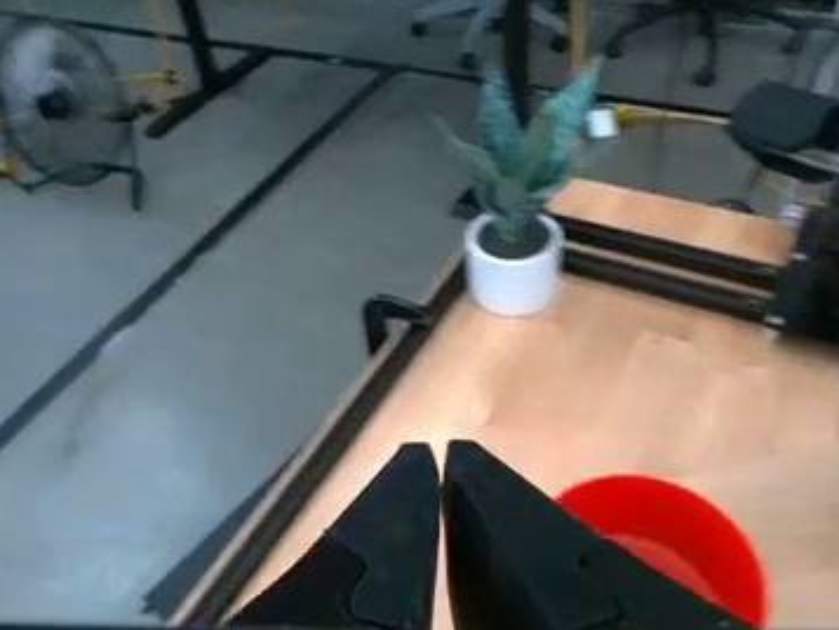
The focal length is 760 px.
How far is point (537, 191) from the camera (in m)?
0.759
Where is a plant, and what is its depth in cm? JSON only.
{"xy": [520, 163], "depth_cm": 74.9}
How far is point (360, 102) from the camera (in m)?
3.025
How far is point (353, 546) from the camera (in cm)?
7.2
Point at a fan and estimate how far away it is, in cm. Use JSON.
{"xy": [64, 109], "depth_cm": 274.8}
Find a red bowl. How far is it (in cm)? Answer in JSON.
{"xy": [645, 513], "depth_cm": 44.1}
